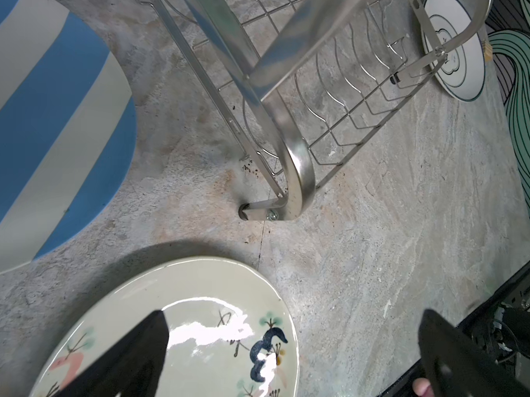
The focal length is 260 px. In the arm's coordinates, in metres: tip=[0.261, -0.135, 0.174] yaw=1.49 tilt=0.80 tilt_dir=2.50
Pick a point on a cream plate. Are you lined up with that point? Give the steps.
Cream plate: at (224, 309)
Where the gripper would land if it went straight down: (207, 266)
Error right in the picture ≈ 0.019 m
Error up in the picture ≈ -0.038 m
Picture right, in the arm's axes = (cos(yaw), sin(yaw)) = (cos(1.49), sin(1.49)) = (0.081, 0.997)
Picture up, in the arm's axes = (-sin(yaw), cos(yaw)) = (-0.997, 0.081)
Move = error right · picture right + error up · picture up = 0.019 · (0.081, 0.997) + (-0.038) · (-0.997, 0.081) = (0.039, 0.016) m
New position = tip + move = (0.261, -0.135) + (0.039, 0.016) = (0.300, -0.119) m
Distance to move = √(0.039² + 0.016²) = 0.042 m
Lined up (within 0.02 m)? 0.042 ≥ 0.02, so no
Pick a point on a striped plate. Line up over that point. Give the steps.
Striped plate: at (30, 112)
Where the gripper would land if it went straight down: (207, 266)
Error right in the picture ≈ -0.128 m
Error up in the picture ≈ 0.109 m
Picture right, in the arm's axes = (cos(yaw), sin(yaw)) = (cos(1.49), sin(1.49)) = (0.081, 0.997)
Picture up, in the arm's axes = (-sin(yaw), cos(yaw)) = (-0.997, 0.081)
Move = error right · picture right + error up · picture up = -0.128 · (0.081, 0.997) + 0.109 · (-0.997, 0.081) = (-0.119, -0.119) m
New position = tip + move = (0.261, -0.135) + (-0.119, -0.119) = (0.142, -0.254) m
Distance to move = √((-0.119)² + (-0.119)²) = 0.168 m
Lined up to begin with (within 0.02 m)? 0.168 ≥ 0.02, so no
